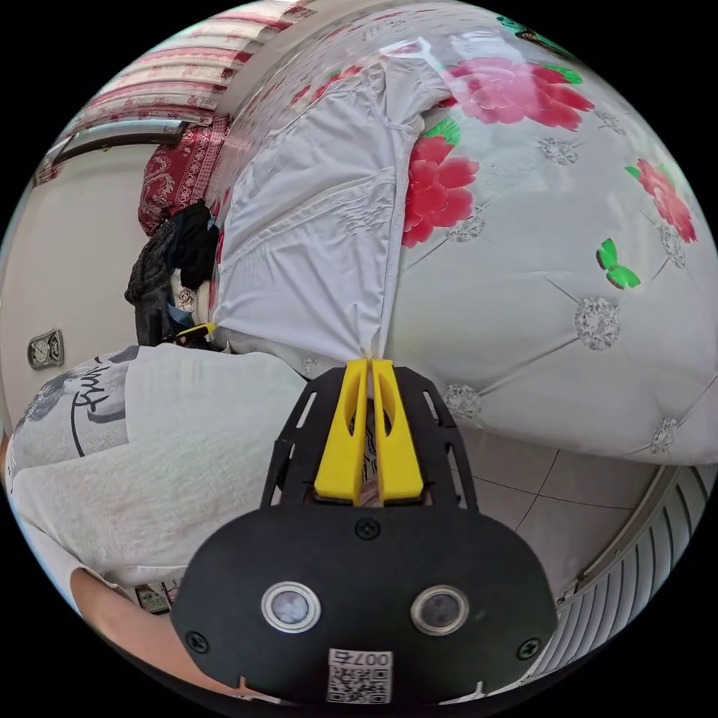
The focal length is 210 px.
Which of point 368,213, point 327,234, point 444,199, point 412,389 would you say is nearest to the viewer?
point 412,389

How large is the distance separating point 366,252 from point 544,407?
0.20m

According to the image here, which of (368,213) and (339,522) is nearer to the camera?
(339,522)

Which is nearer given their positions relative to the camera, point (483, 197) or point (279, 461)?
point (279, 461)

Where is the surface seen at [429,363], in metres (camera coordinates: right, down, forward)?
(0.054, -0.005, 0.160)

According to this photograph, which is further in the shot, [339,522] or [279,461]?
[279,461]

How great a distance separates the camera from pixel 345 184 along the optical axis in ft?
0.62

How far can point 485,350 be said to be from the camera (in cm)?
13.0

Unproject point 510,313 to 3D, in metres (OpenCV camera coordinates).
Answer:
(0.098, -0.037, 0.114)

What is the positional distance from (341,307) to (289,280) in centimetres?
11.8

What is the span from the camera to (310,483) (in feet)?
0.20

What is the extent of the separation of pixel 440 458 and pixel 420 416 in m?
0.02

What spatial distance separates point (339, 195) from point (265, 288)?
194 millimetres

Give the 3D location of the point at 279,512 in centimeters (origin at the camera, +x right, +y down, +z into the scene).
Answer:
(-2.2, 3.9, 4.8)

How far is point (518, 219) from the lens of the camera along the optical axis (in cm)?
9.8

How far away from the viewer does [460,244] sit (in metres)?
0.13

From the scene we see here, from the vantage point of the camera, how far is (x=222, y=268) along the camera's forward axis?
0.49 m

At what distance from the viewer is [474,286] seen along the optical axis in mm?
128

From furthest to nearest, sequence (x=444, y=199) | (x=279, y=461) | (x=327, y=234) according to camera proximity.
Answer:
(x=327, y=234) > (x=444, y=199) > (x=279, y=461)

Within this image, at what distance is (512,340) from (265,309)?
1.099 feet

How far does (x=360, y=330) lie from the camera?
19.3 centimetres

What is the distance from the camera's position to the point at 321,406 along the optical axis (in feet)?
0.29

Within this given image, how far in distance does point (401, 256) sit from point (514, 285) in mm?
95
